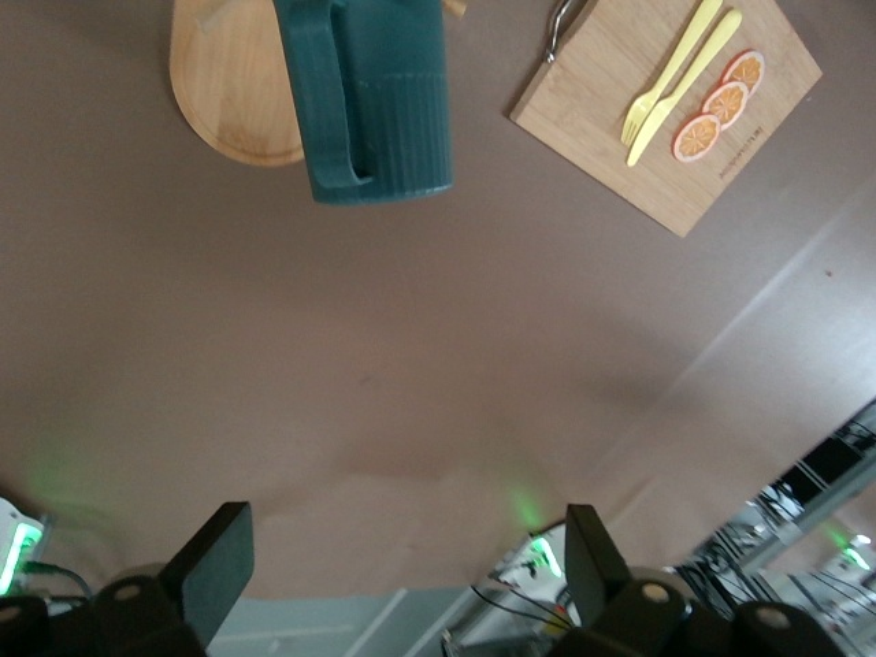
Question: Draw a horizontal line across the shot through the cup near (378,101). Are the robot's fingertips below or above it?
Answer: In the shot, the robot's fingertips are below the cup near (378,101).

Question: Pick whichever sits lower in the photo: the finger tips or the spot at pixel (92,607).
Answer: In the photo, the spot at pixel (92,607) appears lower than the finger tips.

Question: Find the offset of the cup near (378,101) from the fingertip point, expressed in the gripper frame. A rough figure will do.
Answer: Should be 1in to the left, 6in up and 3in forward.

